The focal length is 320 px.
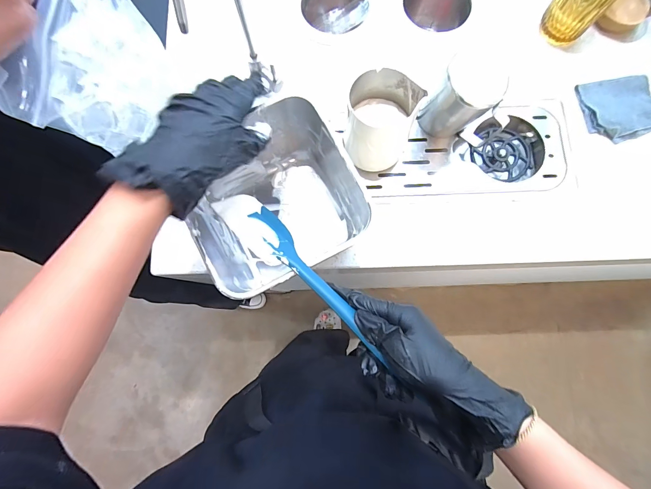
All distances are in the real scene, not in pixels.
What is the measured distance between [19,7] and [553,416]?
1362mm

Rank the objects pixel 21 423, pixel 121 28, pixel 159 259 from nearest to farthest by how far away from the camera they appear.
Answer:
pixel 21 423 < pixel 121 28 < pixel 159 259

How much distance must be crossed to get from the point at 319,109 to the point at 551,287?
1.136 metres

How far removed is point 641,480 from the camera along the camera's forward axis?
0.978 metres

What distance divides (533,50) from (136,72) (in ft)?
1.886

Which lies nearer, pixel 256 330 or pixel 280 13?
pixel 280 13

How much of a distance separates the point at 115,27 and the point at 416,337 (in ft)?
1.341

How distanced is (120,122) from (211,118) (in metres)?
0.146

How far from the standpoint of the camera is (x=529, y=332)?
3.715ft

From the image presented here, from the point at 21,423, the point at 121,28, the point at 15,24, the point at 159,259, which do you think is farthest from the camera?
the point at 159,259

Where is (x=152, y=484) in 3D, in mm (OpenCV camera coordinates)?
(-138, 191, 253)

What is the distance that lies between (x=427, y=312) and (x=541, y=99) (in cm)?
84.6

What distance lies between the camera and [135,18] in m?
0.335

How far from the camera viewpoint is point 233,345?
1.153 meters

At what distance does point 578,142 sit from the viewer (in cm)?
49.2

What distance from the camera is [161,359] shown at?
3.730 ft

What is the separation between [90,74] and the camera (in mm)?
308

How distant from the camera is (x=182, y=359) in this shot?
114.5 centimetres

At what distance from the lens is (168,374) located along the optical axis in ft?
3.748

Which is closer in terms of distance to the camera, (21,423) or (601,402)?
(21,423)

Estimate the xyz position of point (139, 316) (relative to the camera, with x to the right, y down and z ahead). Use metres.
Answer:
(-0.654, 0.254, 1.120)

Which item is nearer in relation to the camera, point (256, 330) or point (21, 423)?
point (21, 423)

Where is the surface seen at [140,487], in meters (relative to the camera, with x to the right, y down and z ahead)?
(-0.145, 0.191, 0.249)
